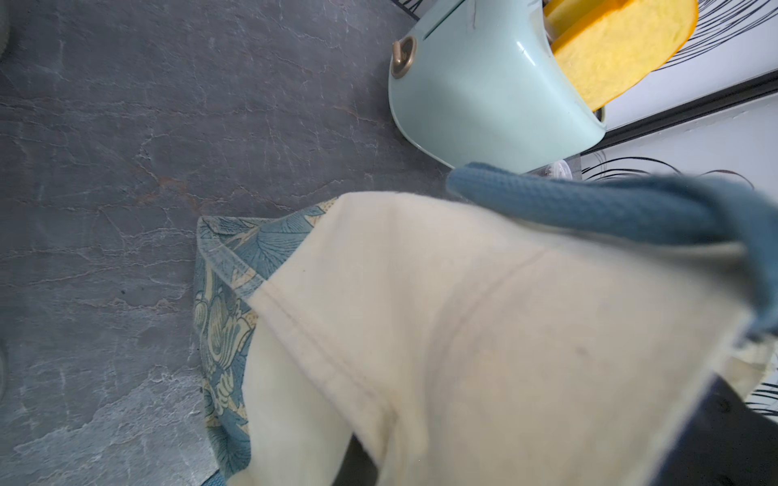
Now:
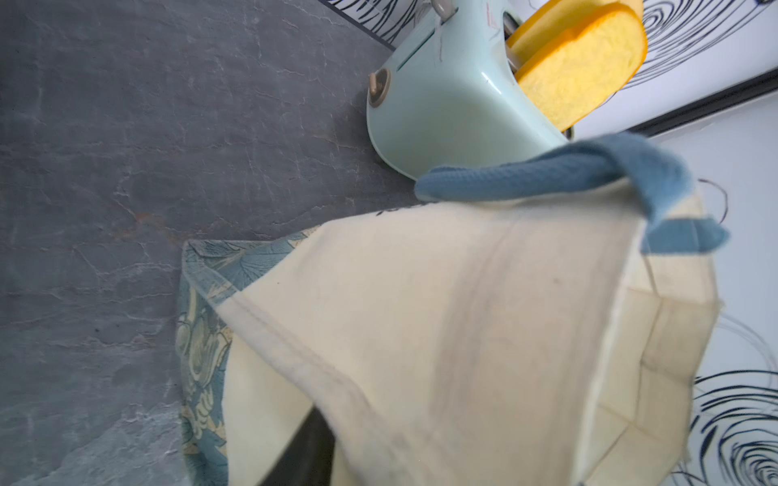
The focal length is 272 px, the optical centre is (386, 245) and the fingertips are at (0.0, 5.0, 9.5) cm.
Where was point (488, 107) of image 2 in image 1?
[521, 81]
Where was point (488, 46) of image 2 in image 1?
[526, 13]
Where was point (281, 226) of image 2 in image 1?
[301, 198]
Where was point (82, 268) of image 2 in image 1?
[107, 229]
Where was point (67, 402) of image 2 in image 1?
[96, 360]
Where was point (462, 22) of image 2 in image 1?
out of view
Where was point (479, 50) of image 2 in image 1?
[516, 16]
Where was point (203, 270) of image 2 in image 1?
[219, 249]
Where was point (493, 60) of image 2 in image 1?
[530, 29]
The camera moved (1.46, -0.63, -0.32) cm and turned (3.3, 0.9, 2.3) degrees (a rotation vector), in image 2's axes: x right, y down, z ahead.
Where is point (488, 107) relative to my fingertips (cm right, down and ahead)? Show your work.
Same point in image 1: (521, 81)
Lens distortion: small
With the camera's turn undone = (521, 81) rotated by (-3.3, -0.9, -2.3) degrees = (505, 98)
Shift in x = 505 - 488 = 17 px
Pixels from centre = 505 - 386 = 119 px
Depth = (focal length × move right - pixels from centre × move ahead) / shift = (272 × 1.46 - 119 × (-0.32)) / 17 = (397.12 - (-38.08)) / 17 = 435.2 / 17 = 25.6 cm
Right of the camera ≈ 9.6 cm
Down from the camera ≈ -12.2 cm
Offset = (right, down, depth) - fingertips = (9.6, -12.2, 25.6) - (0.0, 5.0, 9.5) = (9.6, -17.2, 16.1) cm
Would closing now pinch that exact spot? no
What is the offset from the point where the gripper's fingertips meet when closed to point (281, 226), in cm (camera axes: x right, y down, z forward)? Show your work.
Same point in image 1: (301, 198)
Lens distortion: small
With the camera's turn undone = (301, 198) rotated by (-3.3, -0.9, -2.3) degrees = (295, 217)
Shift in x = 295 - 281 = 14 px
Pixels from centre = 295 - 386 = -91 px
Depth = (focal length × move right - pixels from centre × move ahead) / shift = (272 × 1.46 - (-91) × (-0.32)) / 14 = (397.12 - 29.12) / 14 = 368 / 14 = 26.3 cm
Right of the camera = (x - centre x) × depth / focal length = (281 - 386) × 26.3 / 272 = -10.2 cm
Down from the camera = (y - centre y) × depth / focal length = (226 - 245) × 26.3 / 272 = -1.8 cm
Offset = (right, down, depth) - fingertips = (-10.2, -1.8, 26.3) - (0.0, 5.0, 9.5) = (-10.2, -6.8, 16.8) cm
Would closing now pinch that exact spot? no
